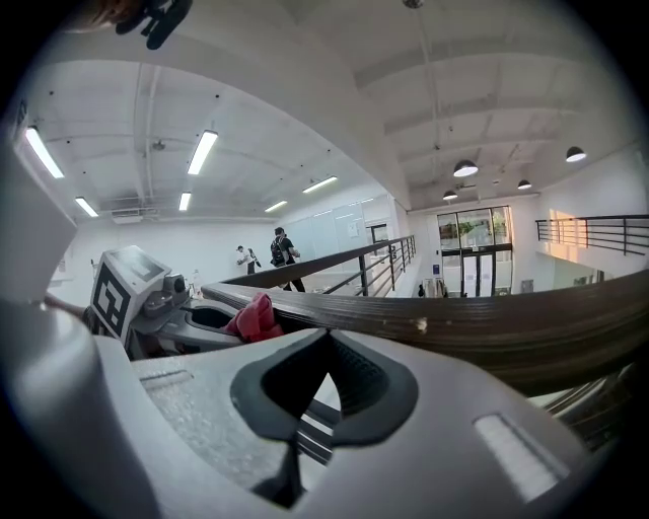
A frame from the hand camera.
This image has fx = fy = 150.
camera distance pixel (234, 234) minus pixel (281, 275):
16 feet.
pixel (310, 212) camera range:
19 feet.
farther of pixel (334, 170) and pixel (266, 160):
Pixel (334, 170).
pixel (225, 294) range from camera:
1 foot.
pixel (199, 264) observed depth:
15 feet.
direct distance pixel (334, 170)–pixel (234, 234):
15 feet.
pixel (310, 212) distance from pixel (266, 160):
9 feet.
